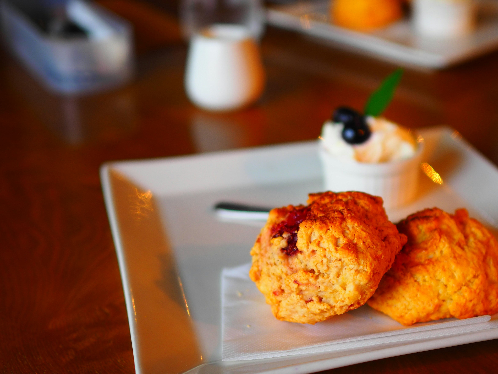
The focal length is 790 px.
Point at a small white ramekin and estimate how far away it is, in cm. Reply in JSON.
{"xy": [374, 177], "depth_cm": 49.7}
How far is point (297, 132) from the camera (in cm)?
62.3
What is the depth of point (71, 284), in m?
0.44
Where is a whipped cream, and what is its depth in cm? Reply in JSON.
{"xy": [376, 144], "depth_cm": 49.7}
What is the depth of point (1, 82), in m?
0.72
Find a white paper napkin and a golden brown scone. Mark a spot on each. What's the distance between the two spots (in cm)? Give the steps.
White paper napkin: pixel (337, 329), depth ≈ 39.4 cm
Golden brown scone: pixel (324, 255), depth ≈ 38.1 cm
Difference in the image plane ≈ 3.9 cm
Depth difference = 39.4 - 38.1 = 1.3 cm
Straight-line distance = sqrt(difference in the image plane^2 + depth difference^2) = sqrt(3.9^2 + 1.3^2) = 4.1 cm
